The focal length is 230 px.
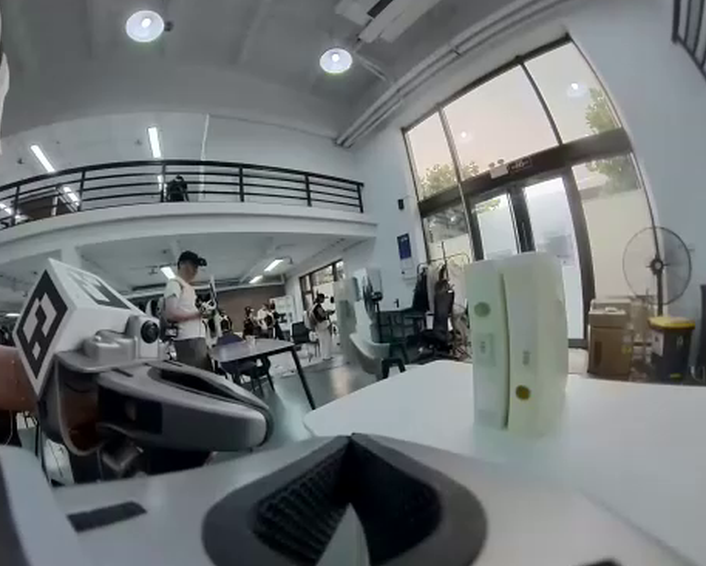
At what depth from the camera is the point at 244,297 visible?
5881 mm

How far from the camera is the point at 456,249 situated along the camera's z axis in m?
3.71

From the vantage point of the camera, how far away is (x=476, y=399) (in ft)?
1.23

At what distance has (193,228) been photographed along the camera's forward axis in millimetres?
2777

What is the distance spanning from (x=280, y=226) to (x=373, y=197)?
2.17 meters

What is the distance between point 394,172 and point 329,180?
50.32 inches

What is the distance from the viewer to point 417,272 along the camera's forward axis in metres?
3.98

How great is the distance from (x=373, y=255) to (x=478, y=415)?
459.8 centimetres

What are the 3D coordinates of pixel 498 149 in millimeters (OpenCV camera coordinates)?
(2136, -2045, 2966)

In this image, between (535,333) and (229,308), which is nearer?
(535,333)

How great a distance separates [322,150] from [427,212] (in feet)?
8.41

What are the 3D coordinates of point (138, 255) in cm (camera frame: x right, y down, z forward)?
(-381.5, -61.0, 327.6)

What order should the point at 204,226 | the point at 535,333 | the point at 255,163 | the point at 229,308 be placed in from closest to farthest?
the point at 535,333 < the point at 204,226 < the point at 255,163 < the point at 229,308

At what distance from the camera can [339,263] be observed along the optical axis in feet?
20.01

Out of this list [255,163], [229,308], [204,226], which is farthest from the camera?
[229,308]

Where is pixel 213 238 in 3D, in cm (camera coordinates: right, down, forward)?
(-214.9, -73.3, 330.4)

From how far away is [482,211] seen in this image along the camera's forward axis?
329.2 cm

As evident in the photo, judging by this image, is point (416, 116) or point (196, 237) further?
point (416, 116)

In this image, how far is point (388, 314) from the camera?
436.2cm

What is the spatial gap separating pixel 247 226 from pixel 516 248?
3.87 metres

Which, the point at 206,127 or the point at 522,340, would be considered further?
the point at 206,127

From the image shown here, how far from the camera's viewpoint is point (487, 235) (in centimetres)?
326.6

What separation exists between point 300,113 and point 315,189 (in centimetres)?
174.7
